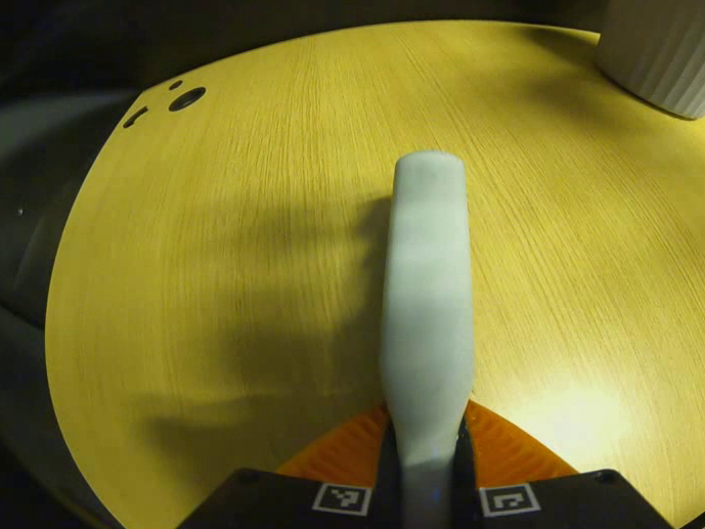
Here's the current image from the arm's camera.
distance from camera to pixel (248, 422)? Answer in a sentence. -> Relative to the camera, pixel (248, 422) sits at a depth of 148 millimetres.
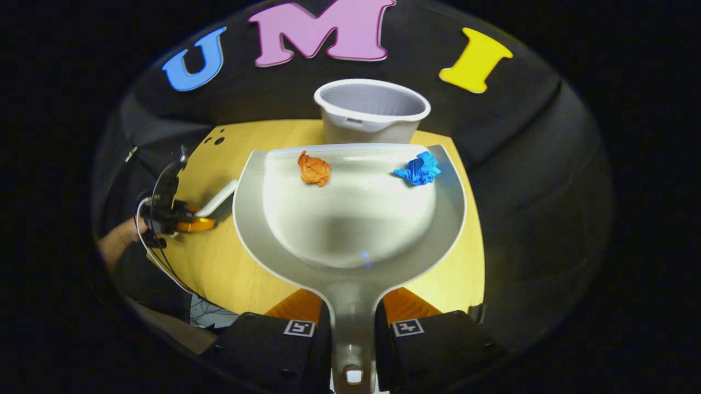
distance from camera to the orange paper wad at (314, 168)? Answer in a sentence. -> Relative to the camera, the orange paper wad at (314, 168) sits at a depth of 176 millimetres.
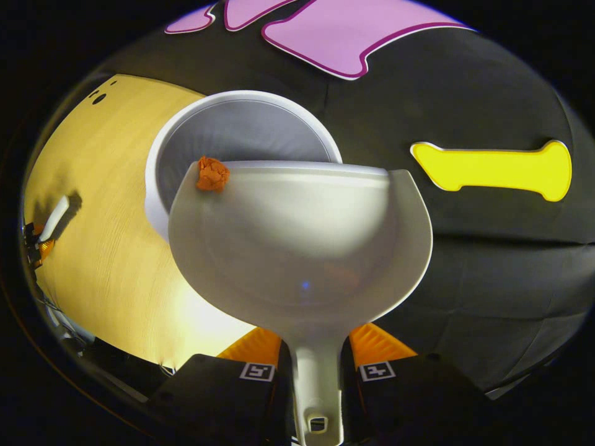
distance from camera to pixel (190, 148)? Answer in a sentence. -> Relative to the camera, pixel (190, 148) sits at a depth of 217 millimetres.
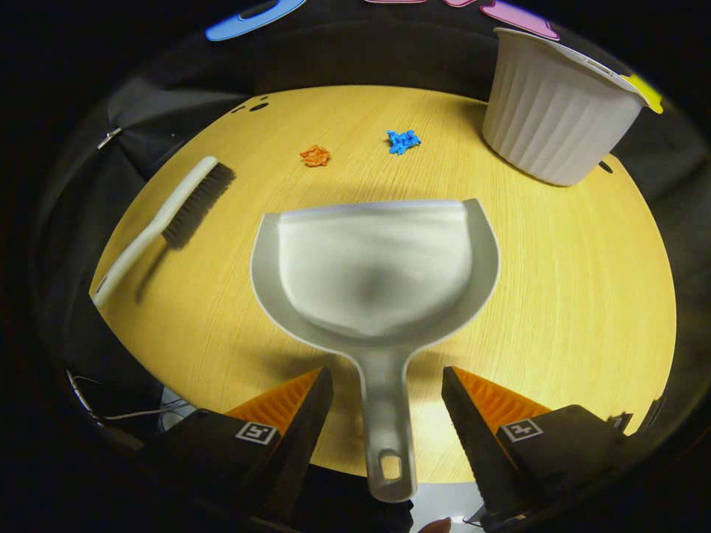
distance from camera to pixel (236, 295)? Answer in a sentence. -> Relative to the camera, pixel (236, 295) sits at a depth of 227 millimetres.
